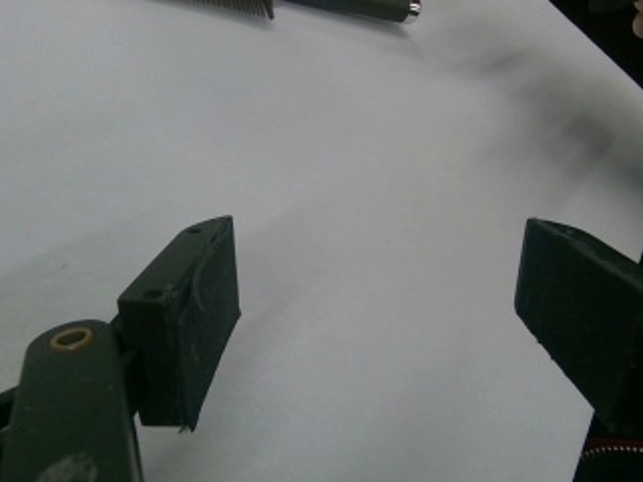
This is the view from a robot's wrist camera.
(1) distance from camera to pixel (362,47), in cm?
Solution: 27.2 centimetres
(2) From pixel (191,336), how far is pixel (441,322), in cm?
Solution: 13.7 centimetres
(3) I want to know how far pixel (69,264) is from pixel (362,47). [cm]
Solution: 21.5 centimetres
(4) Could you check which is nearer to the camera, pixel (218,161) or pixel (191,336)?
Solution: Pixel (191,336)
